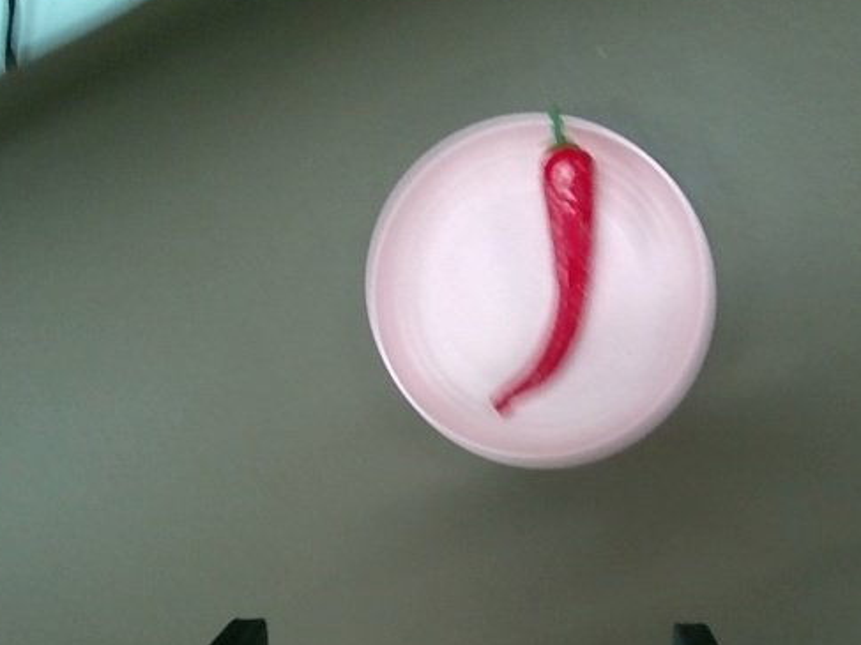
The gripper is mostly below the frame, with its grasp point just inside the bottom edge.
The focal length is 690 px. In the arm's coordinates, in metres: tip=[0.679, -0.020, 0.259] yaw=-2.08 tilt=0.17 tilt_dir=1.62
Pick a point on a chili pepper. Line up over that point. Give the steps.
Chili pepper: at (568, 170)
Where the gripper would land: (561, 405)
Error right in the picture ≈ 0.005 m
Error up in the picture ≈ 0.135 m
Picture right, in the arm's axes = (cos(yaw), sin(yaw)) = (cos(-2.08), sin(-2.08)) = (-0.487, -0.873)
Picture up, in the arm's axes = (-sin(yaw), cos(yaw)) = (0.873, -0.487)
Move = error right × picture right + error up × picture up = 0.005 × (-0.487, -0.873) + 0.135 × (0.873, -0.487) = (0.115, -0.070) m
Target = tip + move = (0.679, -0.020) + (0.115, -0.070) = (0.794, -0.090) m
Distance to move = √(0.115² + (-0.070)²) = 0.135 m
Lined up already (within 0.02 m)? 0.135 ≥ 0.02, so no
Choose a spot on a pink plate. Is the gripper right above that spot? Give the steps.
Pink plate: at (462, 290)
Where the gripper would land: (561, 405)
Error right in the picture ≈ -0.059 m
Error up in the picture ≈ 0.069 m
Picture right, in the arm's axes = (cos(yaw), sin(yaw)) = (cos(-2.08), sin(-2.08)) = (-0.487, -0.873)
Picture up, in the arm's axes = (-sin(yaw), cos(yaw)) = (0.873, -0.487)
Move = error right × picture right + error up × picture up = -0.059 × (-0.487, -0.873) + 0.069 × (0.873, -0.487) = (0.089, 0.018) m
Target = tip + move = (0.679, -0.020) + (0.089, 0.018) = (0.768, -0.002) m
Distance to move = √(0.089² + 0.018²) = 0.091 m
Lined up (within 0.02 m)? 0.091 ≥ 0.02, so no
